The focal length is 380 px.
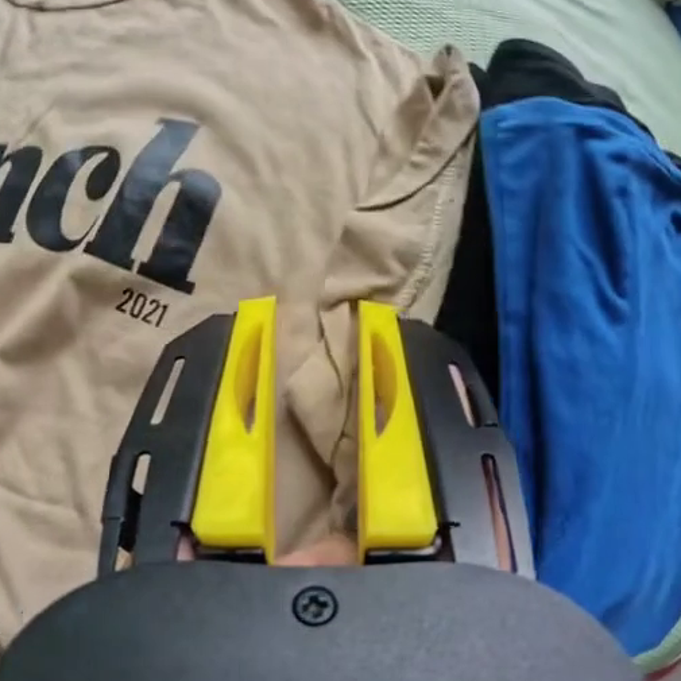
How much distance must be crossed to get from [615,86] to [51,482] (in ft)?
2.278

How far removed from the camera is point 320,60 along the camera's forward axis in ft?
0.801

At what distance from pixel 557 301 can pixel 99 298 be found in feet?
0.756

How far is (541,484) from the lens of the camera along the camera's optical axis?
13.6 centimetres

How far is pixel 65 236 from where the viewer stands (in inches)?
7.30

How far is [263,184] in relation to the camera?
0.709ft

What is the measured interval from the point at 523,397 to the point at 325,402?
0.095 m

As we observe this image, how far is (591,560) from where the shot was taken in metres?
0.126

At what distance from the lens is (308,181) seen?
0.730ft

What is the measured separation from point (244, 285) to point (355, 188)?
0.094 metres

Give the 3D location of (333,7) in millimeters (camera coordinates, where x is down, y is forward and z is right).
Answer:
(-287, 251, -4)

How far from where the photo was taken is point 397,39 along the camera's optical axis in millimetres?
266

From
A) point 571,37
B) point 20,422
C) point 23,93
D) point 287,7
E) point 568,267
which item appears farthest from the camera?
point 571,37

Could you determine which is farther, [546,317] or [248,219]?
[248,219]

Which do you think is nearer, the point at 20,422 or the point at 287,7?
the point at 20,422

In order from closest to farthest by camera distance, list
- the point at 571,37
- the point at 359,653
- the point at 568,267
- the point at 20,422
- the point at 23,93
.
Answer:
the point at 359,653 < the point at 568,267 < the point at 20,422 < the point at 23,93 < the point at 571,37

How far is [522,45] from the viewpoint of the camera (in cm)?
18.8

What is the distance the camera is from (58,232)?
0.606 feet

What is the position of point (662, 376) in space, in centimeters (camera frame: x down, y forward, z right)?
(2.1, 15.4, 16.6)

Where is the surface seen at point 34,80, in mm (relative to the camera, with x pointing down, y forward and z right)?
(-198, 189, -237)

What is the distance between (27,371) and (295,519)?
172 millimetres

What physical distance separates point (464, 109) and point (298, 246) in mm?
149
